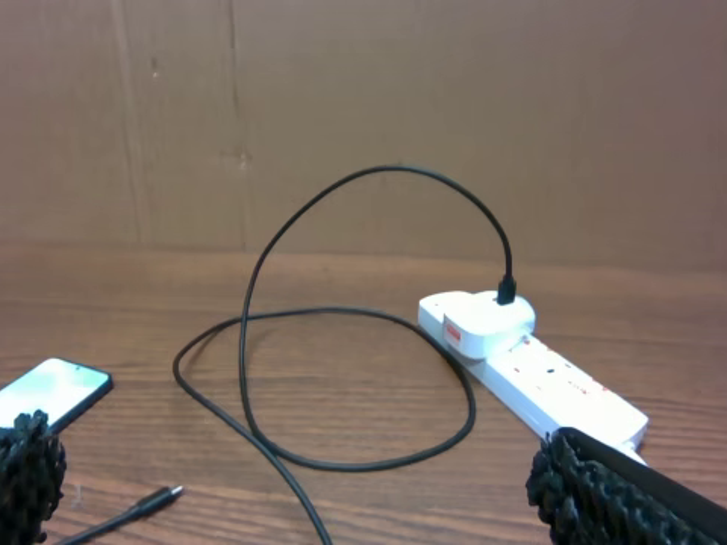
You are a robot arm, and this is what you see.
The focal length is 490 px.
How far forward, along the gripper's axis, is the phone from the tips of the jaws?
Approximately 24 centimeters.
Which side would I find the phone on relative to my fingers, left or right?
Left.
